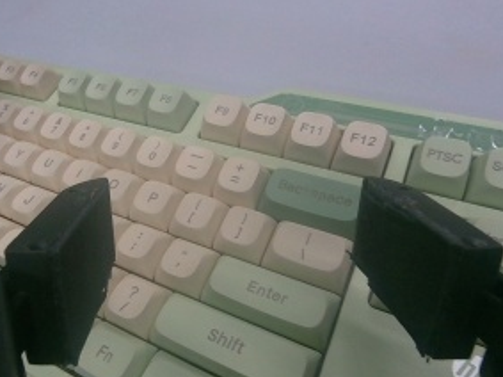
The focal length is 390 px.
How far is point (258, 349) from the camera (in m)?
0.111
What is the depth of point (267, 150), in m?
0.153
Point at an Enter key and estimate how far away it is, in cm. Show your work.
Pixel: (267, 294)
Edges: (210, 276), (331, 324)
Span in the image = √((331 − 210)² + (324 − 276)²) = 130 px
Actual span ≈ 3.9 cm
Depth = focal length × actual span / span in the image = 390 × 3.9 / 130 = 11.7 cm
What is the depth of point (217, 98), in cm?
16.4
